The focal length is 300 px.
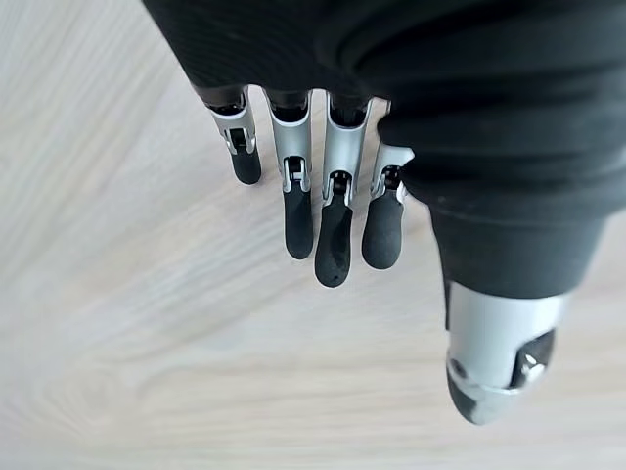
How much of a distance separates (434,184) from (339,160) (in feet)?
0.26

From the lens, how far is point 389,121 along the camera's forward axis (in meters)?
0.06

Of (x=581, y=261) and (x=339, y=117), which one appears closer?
(x=581, y=261)

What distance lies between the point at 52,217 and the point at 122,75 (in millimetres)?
147

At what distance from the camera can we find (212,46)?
0.07 m

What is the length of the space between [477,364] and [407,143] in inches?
2.05

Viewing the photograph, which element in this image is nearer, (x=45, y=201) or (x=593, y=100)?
(x=593, y=100)

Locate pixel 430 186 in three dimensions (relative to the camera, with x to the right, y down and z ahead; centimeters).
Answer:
(2.2, -1.3, 6.1)

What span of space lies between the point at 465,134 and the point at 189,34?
6.8 cm

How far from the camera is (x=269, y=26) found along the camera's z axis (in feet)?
0.21

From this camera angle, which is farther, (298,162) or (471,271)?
(298,162)

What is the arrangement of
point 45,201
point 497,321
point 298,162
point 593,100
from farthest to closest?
point 45,201 → point 298,162 → point 497,321 → point 593,100

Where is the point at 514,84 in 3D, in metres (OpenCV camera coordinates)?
(0.029, -0.025, 0.046)

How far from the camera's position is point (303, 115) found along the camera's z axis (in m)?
0.12

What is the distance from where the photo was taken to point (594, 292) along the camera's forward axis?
0.488ft

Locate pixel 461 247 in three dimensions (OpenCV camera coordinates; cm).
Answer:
(3.0, -0.1, 6.6)

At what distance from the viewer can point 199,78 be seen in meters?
0.09

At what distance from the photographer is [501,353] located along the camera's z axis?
0.07m

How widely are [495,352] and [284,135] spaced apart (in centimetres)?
11.0

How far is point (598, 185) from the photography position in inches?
1.94

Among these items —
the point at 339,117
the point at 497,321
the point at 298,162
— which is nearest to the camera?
the point at 497,321

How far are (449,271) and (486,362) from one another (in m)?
0.02

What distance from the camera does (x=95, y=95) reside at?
0.23m
